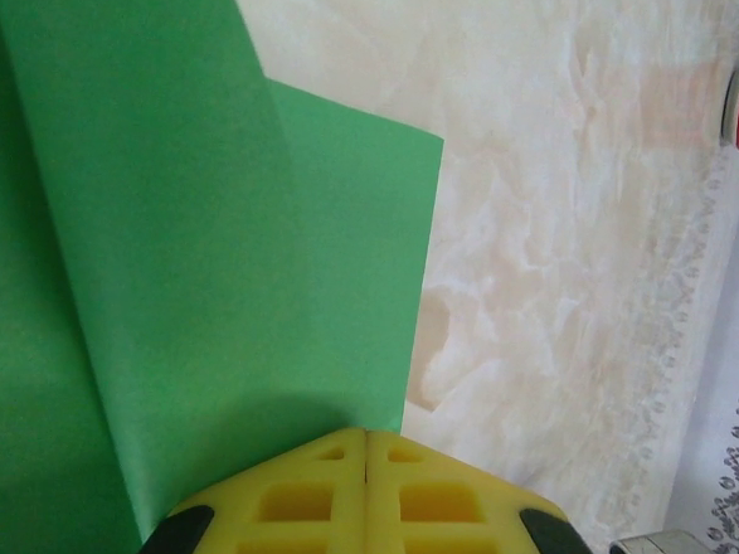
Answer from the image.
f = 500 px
Q1. How far is point <154, 256> located from point <326, 253>, in cm? Just the number.
A1. 2.9

Q2. Which has the larger distance to the camera, point <209, 334> or point <640, 27>?
A2. point <640, 27>

Q3. How far away does point <202, 165> sit from the point where this was shot, in cm? Just the number.
A3. 6.2

Q4. Depth check: is point <154, 256> in front of point <642, 336> from the camera's point of view? Answer yes or no.
A4. yes

Q5. depth of point <183, 180>
(Unit: cm) Just the number.
A5. 6.0

Q6. How far off is point <326, 253> from whoever took this picture, in cm? Just the number.
A6. 8.1

Q7. Please compute the straight-line distance between point <642, 336> and point <209, 334>. (Unit: cm) Just the number.
A7. 28.0

